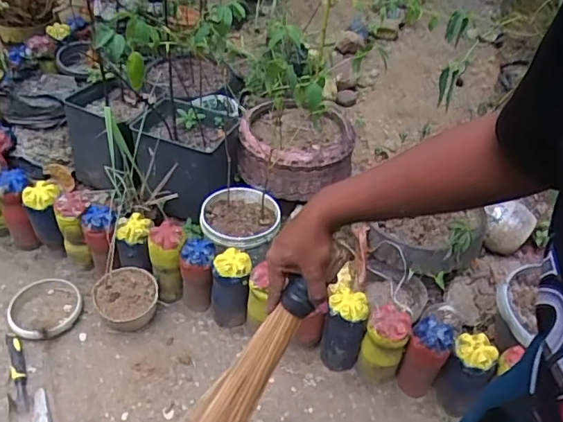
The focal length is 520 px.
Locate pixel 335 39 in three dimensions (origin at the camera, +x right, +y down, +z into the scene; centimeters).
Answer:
(24.6, -78.4, 236.0)

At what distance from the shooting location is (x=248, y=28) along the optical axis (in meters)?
2.21

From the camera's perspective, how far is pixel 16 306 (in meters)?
1.26

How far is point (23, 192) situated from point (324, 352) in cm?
82.1

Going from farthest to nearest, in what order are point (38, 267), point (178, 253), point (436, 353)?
point (38, 267)
point (178, 253)
point (436, 353)

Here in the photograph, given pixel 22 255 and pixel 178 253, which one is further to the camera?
pixel 22 255

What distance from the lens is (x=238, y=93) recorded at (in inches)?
66.88

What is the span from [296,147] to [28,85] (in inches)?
35.84

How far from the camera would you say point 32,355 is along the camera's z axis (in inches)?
46.85

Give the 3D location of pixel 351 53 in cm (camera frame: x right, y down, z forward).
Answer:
(30.7, -69.4, 227.2)

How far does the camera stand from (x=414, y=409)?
3.837 ft

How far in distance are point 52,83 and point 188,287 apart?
36.07 inches

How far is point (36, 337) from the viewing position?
1206 millimetres

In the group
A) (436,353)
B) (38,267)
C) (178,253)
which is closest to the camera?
(436,353)

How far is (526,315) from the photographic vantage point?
43.88 inches

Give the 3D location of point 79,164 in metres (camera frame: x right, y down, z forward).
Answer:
(-0.573, -0.132, 1.467)

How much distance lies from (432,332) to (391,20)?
70.22 inches

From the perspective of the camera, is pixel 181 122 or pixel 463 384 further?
pixel 181 122

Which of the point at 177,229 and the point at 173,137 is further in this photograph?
the point at 173,137

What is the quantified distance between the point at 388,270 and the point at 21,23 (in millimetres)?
1614

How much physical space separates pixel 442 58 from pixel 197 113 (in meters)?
1.42

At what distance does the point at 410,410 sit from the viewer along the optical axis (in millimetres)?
1170

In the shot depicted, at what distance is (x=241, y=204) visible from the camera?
1334 millimetres
